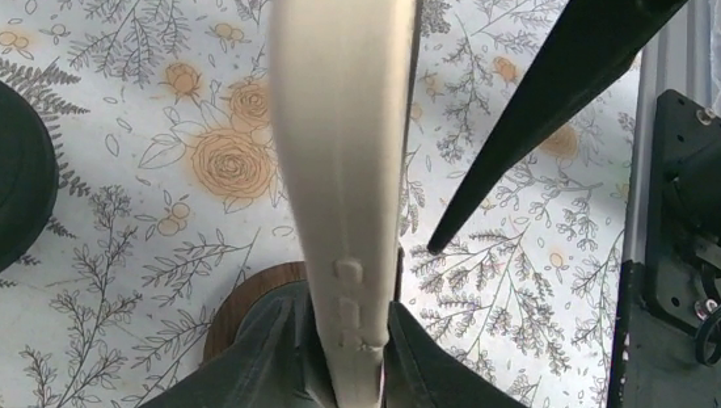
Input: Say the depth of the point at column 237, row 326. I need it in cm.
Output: 24.7 centimeters
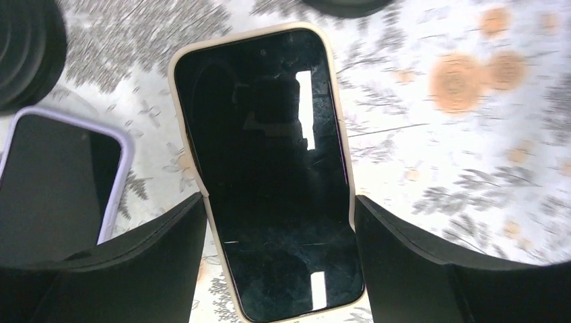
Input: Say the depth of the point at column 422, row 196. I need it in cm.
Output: 22.9 centimeters
